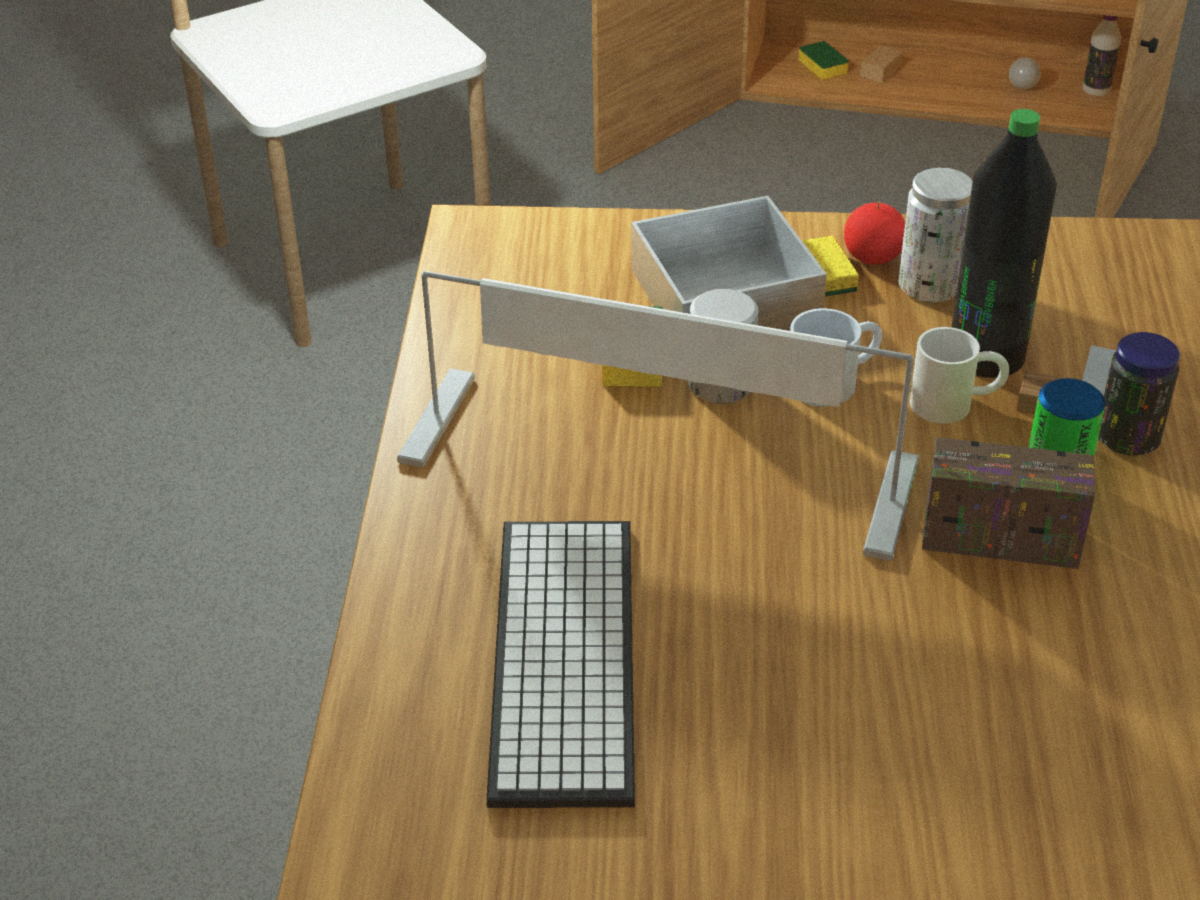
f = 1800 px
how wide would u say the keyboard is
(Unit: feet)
Something like 0.4 ft.
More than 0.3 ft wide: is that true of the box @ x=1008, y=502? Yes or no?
yes
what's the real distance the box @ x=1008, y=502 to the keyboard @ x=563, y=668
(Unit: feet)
My estimate is 1.5 ft.
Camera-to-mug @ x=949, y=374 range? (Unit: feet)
It's roughly 6.3 ft from the lens.
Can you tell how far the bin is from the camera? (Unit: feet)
Estimated at 7.2 ft.
